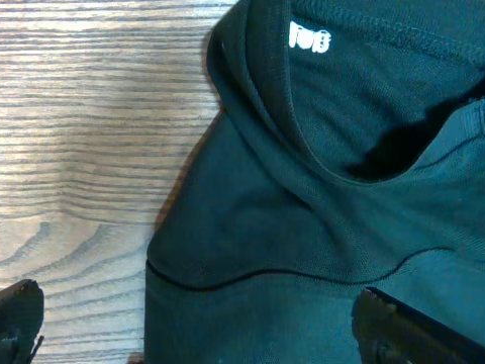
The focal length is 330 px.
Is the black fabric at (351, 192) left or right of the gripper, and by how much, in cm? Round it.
right by 7 cm
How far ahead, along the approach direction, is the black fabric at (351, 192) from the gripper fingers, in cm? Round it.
6 cm
